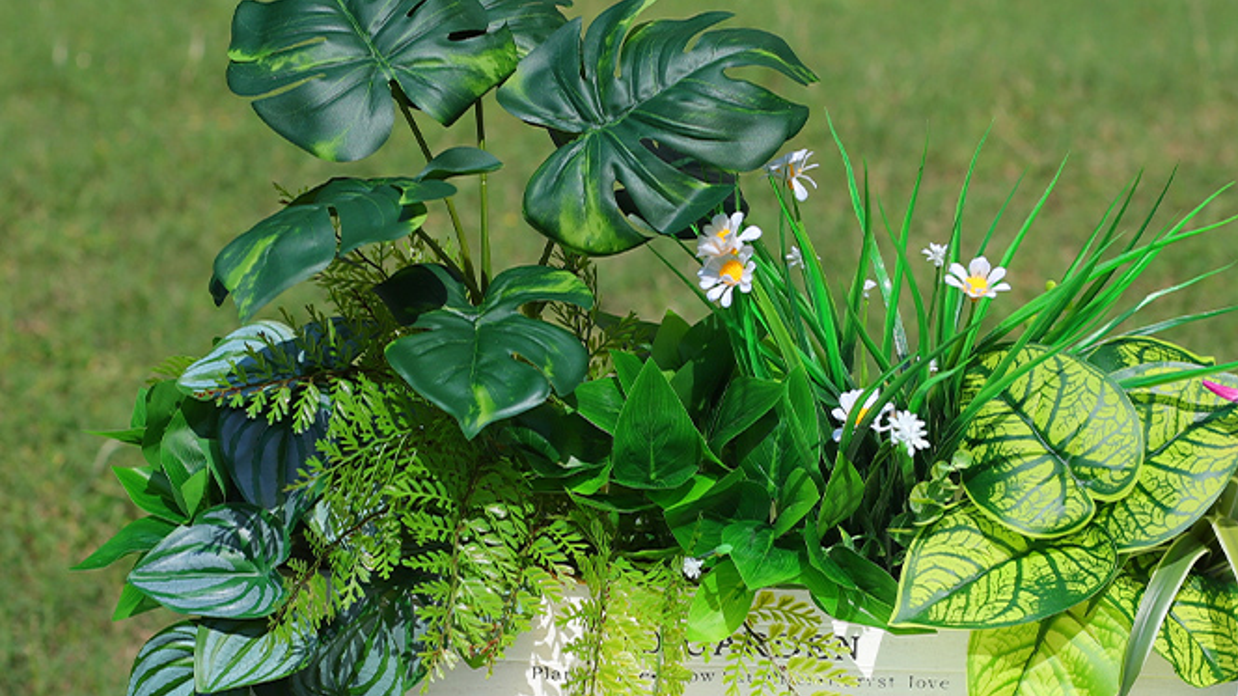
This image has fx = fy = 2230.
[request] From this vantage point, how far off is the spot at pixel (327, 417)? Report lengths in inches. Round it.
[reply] About 47 in from the camera.
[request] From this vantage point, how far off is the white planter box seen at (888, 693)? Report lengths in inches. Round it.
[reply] About 48 in from the camera.
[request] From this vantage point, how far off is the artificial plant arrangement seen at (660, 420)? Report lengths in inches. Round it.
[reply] About 46 in from the camera.
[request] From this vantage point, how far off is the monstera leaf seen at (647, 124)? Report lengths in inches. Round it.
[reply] About 47 in from the camera.
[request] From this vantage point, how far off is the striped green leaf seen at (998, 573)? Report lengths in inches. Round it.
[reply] About 46 in from the camera.
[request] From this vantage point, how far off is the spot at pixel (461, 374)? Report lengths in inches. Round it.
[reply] About 43 in from the camera.
